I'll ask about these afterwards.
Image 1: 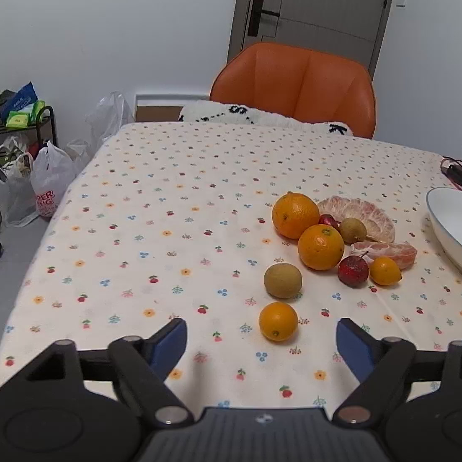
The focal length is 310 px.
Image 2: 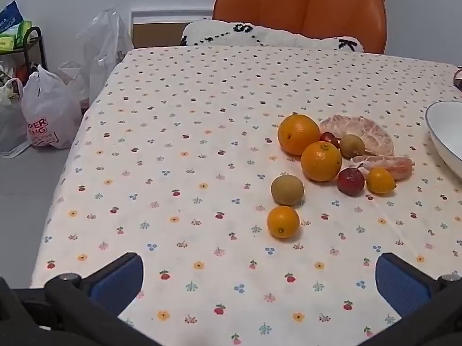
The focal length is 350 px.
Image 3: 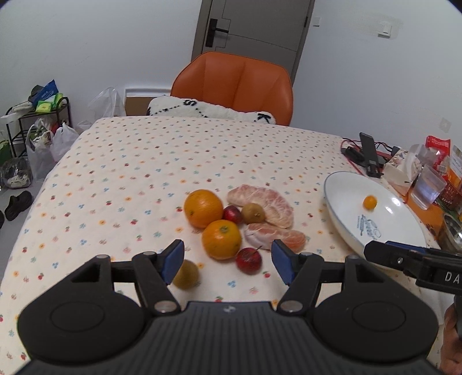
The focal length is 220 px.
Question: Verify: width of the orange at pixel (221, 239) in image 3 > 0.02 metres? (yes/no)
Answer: yes

